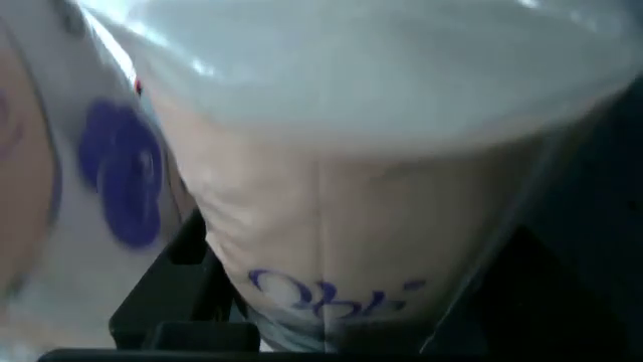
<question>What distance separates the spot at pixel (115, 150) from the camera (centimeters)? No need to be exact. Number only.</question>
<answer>17</answer>
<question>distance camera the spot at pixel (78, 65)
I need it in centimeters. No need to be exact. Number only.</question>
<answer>15</answer>
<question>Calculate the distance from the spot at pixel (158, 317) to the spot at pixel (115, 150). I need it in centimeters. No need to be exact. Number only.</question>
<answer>13</answer>
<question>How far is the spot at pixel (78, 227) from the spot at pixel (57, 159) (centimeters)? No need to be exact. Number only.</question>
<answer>3</answer>
